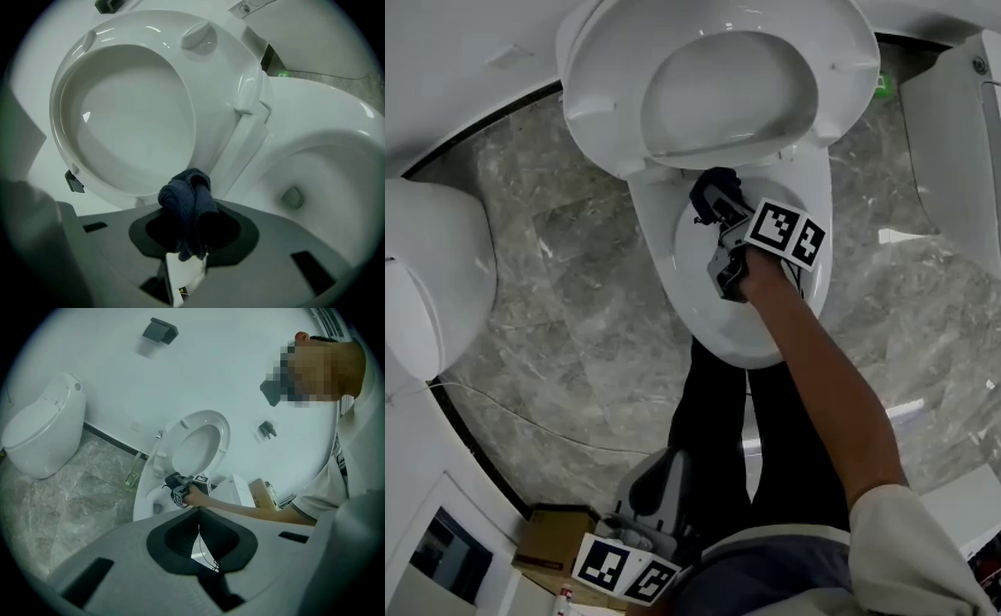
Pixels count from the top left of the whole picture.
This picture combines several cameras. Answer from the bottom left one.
Operator: nearer the camera? pixel <257, 477> or the toilet @ <195, 446>
Robot: toilet @ <195, 446>
Operator: Report the depth value at pixel <129, 409>. Report lengths in cm. Digits only.
Robot: 57.4
Operator: Let me know the depth of pixel <123, 420>. Report lengths in cm. Digits only.
Robot: 62.2
Operator: Roughly how much farther back than pixel <166, 466> is pixel <127, 449>? Report lengths in cm. Digits only.
Robot: 33.1
Operator: Does pixel <134, 437> or pixel <121, 512> sit farther from the camera?
Robot: pixel <134, 437>
